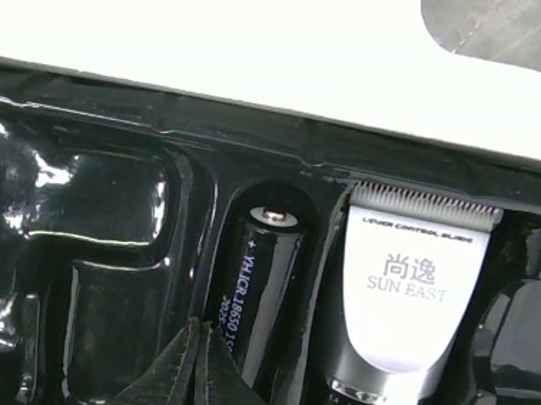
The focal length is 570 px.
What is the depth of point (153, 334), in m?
0.183
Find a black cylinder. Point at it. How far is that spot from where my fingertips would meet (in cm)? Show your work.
Where the fingertips would meet: pixel (199, 342), depth ≈ 14.9 cm
Black cylinder: pixel (255, 275), depth ≈ 14.2 cm
Ahead = object depth − fingertip depth = 14.2 − 14.9 = -0.7 cm
Right of the fingertips ≈ 1.4 cm
Down from the fingertips ≈ -1.8 cm
Distance = √(ahead² + right² + down²) = √((-0.7)² + 1.4² + (-1.8)²) = 2.4 cm
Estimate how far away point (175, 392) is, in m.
0.098
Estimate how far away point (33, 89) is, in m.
0.128
